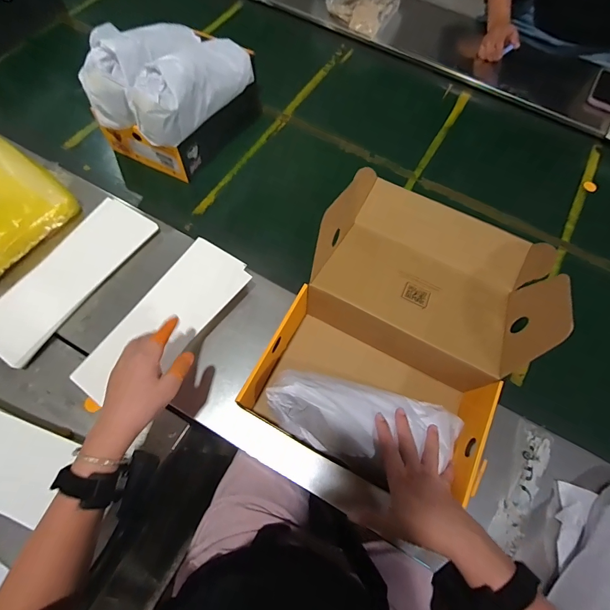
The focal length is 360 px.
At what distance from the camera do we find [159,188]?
0.791m

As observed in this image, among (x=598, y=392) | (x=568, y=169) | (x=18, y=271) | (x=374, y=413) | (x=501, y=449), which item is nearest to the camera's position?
(x=374, y=413)

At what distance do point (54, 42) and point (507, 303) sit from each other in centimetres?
128.2

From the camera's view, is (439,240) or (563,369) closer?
(439,240)

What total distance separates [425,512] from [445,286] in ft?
1.153

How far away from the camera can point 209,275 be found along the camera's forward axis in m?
0.646

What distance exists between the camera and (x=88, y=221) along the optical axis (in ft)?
2.327

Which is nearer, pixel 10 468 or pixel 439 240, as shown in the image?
pixel 10 468

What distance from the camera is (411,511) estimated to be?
0.400 meters

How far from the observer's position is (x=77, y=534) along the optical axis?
36.9 cm

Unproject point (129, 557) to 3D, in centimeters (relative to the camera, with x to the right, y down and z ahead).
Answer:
(-52.3, 75.1, 108.0)

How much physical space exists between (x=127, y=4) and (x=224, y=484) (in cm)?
133.0

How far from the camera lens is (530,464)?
575 millimetres

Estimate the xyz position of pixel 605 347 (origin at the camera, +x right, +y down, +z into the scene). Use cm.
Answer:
(67.9, 9.6, 81.9)

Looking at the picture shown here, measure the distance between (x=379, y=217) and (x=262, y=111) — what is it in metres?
0.439

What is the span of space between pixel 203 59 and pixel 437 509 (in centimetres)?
80.6

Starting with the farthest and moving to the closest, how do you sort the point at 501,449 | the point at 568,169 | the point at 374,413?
the point at 568,169 > the point at 501,449 > the point at 374,413

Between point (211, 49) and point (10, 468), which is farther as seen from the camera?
point (211, 49)

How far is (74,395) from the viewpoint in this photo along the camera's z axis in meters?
0.601

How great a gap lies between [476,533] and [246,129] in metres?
0.887

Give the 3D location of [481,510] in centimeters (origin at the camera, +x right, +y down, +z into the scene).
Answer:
(26.3, 30.6, 54.0)

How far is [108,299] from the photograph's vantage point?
65.2 cm

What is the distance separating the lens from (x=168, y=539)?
1.152 m
